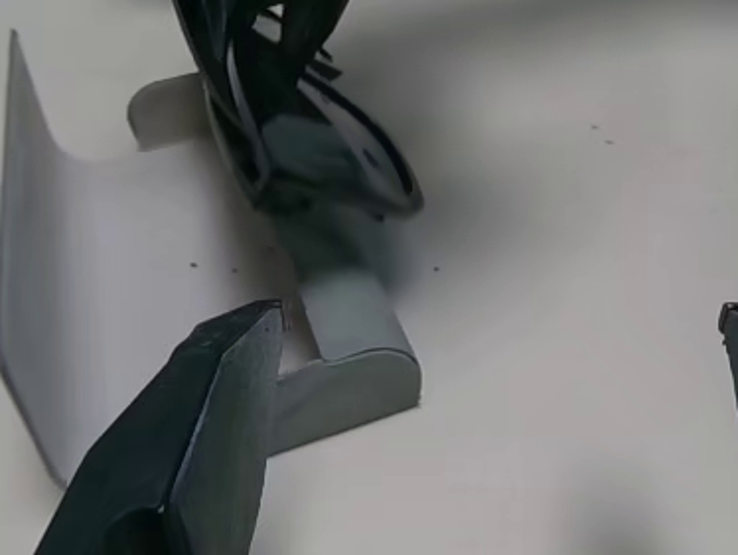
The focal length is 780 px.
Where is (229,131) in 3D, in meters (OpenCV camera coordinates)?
(-0.032, -0.035, 0.189)

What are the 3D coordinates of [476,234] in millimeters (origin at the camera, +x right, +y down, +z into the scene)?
(33, -14, 236)

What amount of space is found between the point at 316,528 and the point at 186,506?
93 millimetres

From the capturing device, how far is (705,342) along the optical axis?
192 mm

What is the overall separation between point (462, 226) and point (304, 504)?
0.101 m

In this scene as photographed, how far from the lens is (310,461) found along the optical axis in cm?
18.5

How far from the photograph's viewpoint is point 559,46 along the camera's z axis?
0.315 metres

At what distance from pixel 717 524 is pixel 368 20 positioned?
0.882 ft

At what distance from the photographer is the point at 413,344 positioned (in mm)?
206

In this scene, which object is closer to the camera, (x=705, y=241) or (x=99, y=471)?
(x=99, y=471)

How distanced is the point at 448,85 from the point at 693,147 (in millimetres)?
97

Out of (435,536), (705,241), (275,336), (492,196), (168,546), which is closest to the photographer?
(168,546)

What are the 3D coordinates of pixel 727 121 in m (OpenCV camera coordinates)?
(0.125, -0.055, 0.260)

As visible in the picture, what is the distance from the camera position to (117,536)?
0.259 feet

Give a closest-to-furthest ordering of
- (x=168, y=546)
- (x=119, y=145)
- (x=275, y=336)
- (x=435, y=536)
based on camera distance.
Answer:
1. (x=168, y=546)
2. (x=275, y=336)
3. (x=435, y=536)
4. (x=119, y=145)

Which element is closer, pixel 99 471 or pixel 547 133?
pixel 99 471

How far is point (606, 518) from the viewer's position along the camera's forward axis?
162 mm

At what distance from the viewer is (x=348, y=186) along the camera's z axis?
0.190 metres

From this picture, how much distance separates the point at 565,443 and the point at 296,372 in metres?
0.064

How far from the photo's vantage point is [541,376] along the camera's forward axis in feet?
0.631

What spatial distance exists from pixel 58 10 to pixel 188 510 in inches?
14.83

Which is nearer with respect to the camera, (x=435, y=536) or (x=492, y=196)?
(x=435, y=536)

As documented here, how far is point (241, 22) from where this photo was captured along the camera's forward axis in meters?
0.178
